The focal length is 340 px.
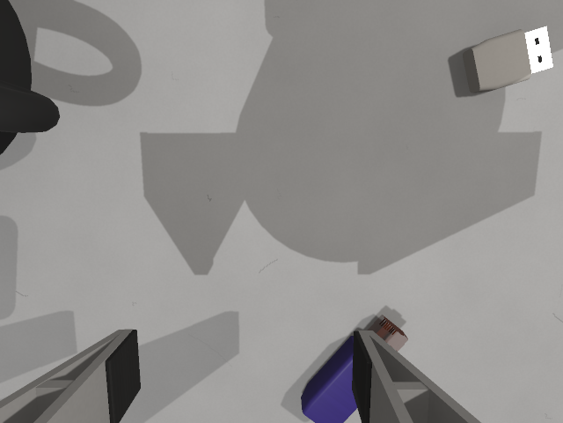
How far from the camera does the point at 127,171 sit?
0.434 feet

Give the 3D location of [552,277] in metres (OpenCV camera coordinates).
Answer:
(0.111, 0.027, 0.140)

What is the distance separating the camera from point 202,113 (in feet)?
0.423

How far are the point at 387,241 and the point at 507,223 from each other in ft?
0.157

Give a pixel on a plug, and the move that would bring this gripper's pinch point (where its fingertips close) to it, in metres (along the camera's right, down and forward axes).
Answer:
(335, 378), offset (0.031, 0.025, 0.042)

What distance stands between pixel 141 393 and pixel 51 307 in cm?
5.2

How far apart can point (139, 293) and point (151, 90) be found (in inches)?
3.15

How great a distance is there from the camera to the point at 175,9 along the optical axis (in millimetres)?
123

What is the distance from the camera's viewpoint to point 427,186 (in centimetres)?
13.4

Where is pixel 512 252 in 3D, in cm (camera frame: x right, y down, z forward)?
(9.3, 1.7, 13.8)

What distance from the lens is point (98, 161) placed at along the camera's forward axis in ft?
0.432

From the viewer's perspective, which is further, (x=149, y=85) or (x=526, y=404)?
(x=526, y=404)

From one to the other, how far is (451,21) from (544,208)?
0.080 m

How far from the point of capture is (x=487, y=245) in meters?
0.138

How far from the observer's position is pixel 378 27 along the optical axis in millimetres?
124

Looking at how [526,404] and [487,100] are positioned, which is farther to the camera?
[526,404]

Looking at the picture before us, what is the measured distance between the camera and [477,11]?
124mm

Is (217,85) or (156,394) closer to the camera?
(217,85)
